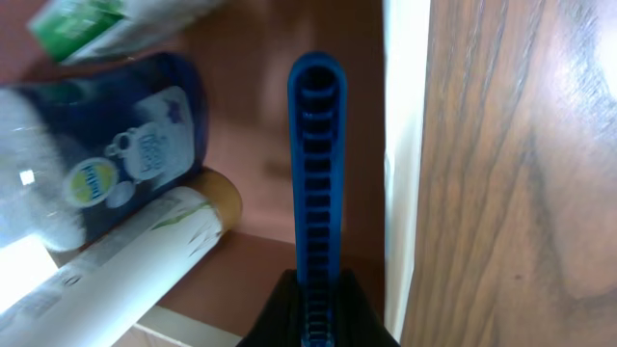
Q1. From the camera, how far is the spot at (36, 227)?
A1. About 5.0 inches.

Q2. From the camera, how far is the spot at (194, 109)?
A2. About 7.4 inches.

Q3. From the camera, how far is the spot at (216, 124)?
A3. About 8.1 inches.

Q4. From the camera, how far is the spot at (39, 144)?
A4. About 4.7 inches.

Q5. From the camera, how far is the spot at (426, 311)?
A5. About 8.3 inches.

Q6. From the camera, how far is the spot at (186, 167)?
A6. About 7.8 inches.

